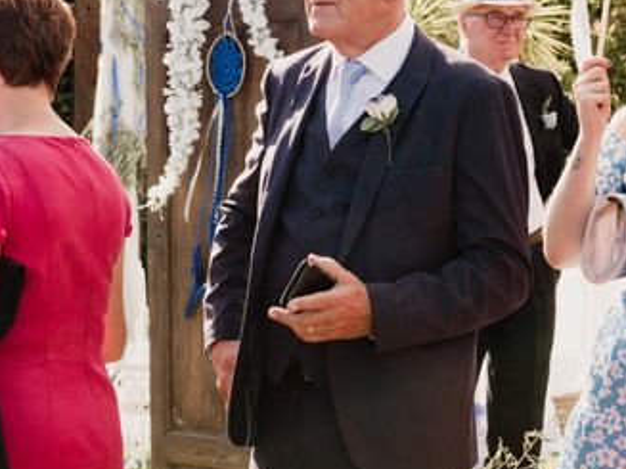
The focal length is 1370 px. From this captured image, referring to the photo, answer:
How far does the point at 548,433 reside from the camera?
5975 millimetres

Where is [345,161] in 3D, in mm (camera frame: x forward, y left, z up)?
(2767, -66, 147)

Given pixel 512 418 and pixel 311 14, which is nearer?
pixel 311 14

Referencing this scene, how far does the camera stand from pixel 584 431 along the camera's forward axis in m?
3.13

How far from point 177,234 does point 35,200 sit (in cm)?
207

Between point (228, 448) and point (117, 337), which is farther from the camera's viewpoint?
point (228, 448)

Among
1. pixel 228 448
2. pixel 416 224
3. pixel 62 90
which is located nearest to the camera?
pixel 416 224

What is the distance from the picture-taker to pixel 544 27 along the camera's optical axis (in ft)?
30.3

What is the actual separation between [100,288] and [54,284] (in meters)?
0.14

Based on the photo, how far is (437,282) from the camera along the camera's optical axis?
268 cm

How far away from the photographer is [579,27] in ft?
10.6

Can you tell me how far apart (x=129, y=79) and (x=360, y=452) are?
2.67 meters

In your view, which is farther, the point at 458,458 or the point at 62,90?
the point at 62,90

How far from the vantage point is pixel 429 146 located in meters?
2.74

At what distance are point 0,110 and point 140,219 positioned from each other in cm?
313

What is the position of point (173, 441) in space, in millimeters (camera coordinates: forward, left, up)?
(4783, 481, -711)

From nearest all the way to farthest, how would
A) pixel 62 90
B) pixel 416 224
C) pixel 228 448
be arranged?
pixel 416 224 < pixel 228 448 < pixel 62 90

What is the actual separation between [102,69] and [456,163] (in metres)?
2.56

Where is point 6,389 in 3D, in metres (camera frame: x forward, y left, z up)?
(2.71, 0.60, -0.30)

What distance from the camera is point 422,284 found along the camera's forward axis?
2.67 metres

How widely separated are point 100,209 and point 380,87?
631 mm

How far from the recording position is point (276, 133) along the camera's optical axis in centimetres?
299

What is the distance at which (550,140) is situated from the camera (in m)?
5.10
